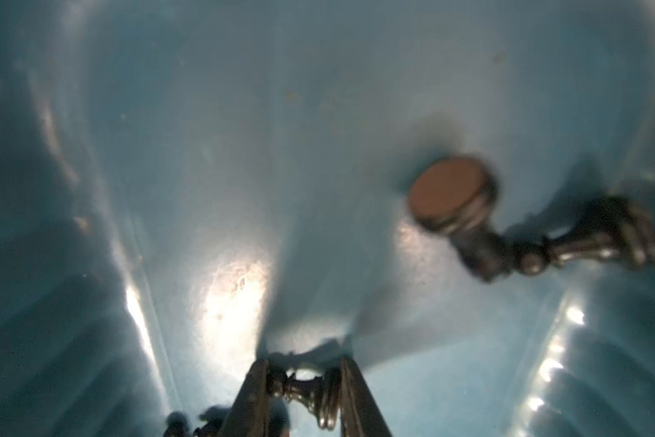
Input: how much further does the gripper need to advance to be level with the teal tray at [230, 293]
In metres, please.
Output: Approximately 0.007 metres.
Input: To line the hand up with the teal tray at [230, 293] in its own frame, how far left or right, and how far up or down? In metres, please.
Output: Left by 0.022 metres and up by 0.028 metres.
